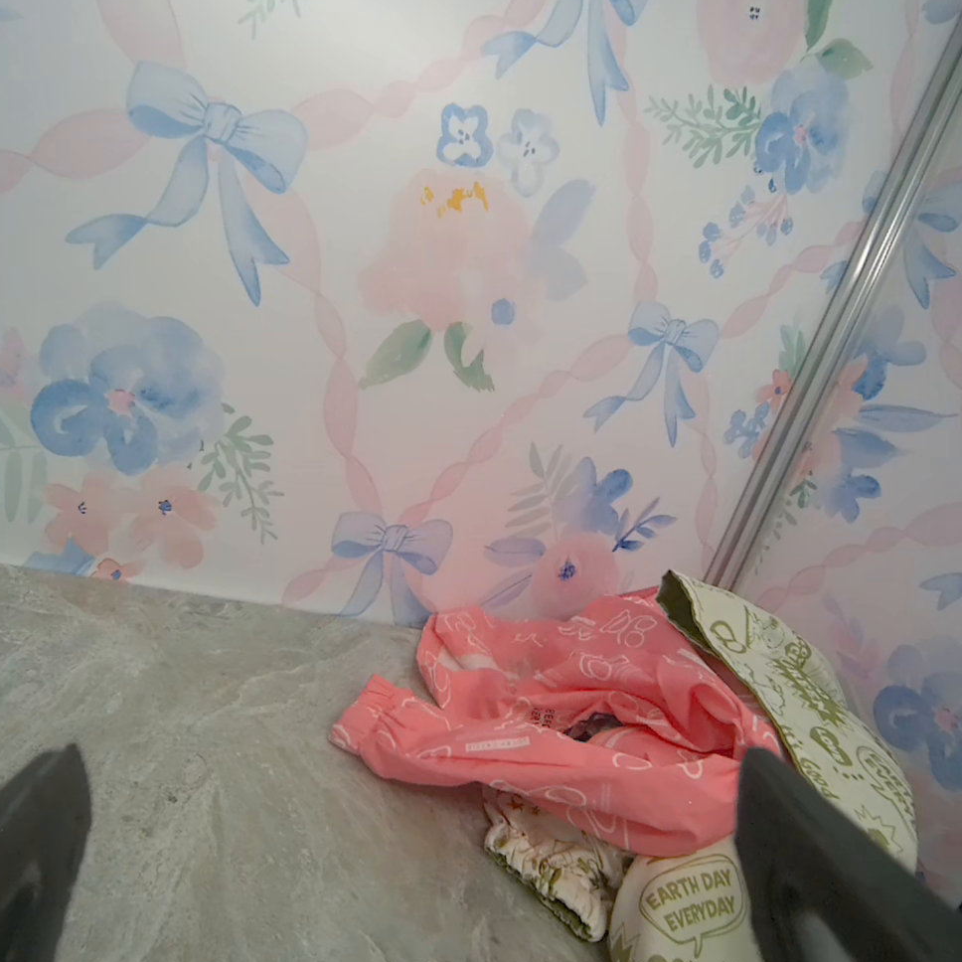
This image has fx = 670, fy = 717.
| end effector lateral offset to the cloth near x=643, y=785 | Right: 15 cm |
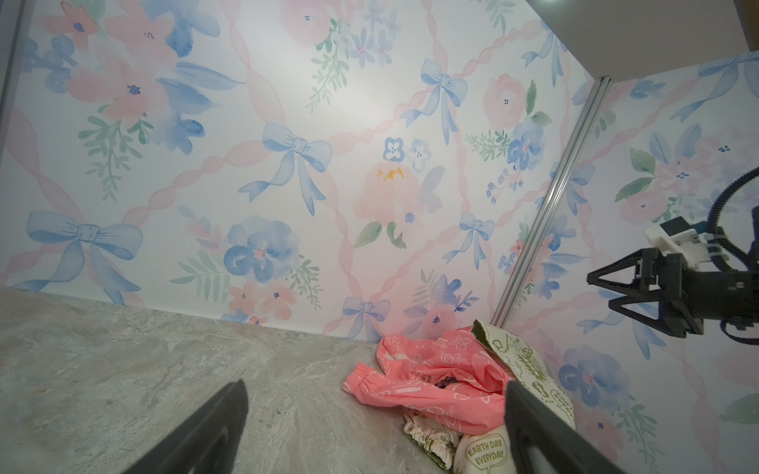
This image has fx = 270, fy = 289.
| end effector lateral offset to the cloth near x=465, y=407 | Right: 15 cm |
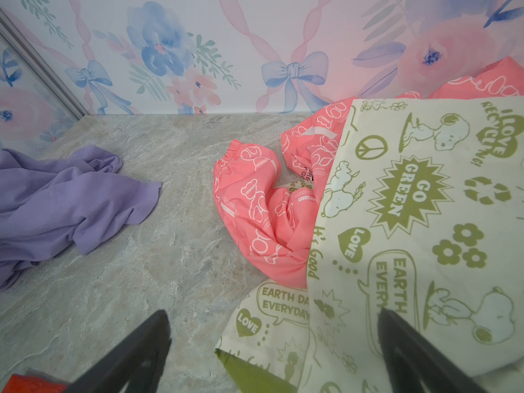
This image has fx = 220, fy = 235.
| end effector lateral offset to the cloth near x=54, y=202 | Left: 34 cm |
